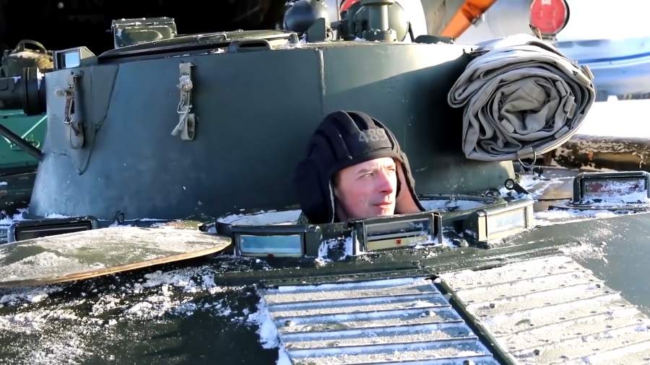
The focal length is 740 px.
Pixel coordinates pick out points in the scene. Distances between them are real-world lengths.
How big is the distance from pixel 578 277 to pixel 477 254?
0.31m

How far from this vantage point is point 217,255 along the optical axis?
2.48m

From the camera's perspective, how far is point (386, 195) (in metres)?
2.52

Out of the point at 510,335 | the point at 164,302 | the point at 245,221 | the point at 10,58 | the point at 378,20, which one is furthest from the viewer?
the point at 10,58

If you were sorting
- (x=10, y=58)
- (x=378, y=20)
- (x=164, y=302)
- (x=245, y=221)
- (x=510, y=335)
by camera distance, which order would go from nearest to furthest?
(x=510, y=335)
(x=164, y=302)
(x=245, y=221)
(x=378, y=20)
(x=10, y=58)

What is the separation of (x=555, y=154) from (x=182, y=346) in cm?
400

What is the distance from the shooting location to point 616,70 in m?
18.0

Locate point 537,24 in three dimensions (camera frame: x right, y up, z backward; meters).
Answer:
(3.02, 2.25, -10.51)

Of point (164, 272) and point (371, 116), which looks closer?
point (164, 272)

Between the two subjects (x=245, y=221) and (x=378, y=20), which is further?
(x=378, y=20)

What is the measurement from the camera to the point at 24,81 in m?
3.72

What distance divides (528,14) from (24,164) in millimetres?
10068

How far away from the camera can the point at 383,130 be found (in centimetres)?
262

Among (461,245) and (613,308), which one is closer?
(613,308)

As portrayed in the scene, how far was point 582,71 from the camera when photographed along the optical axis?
3.13 m

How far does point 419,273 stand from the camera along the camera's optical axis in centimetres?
219

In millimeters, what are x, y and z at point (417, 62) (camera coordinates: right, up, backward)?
(381, 497, -3064)

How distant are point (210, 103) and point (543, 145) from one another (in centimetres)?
139

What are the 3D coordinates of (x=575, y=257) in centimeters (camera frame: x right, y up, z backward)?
(82, -25, -244)

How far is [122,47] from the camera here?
3.13 metres

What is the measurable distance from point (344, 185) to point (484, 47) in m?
1.10

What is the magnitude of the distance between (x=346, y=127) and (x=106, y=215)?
42.1 inches

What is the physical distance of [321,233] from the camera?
7.68 ft
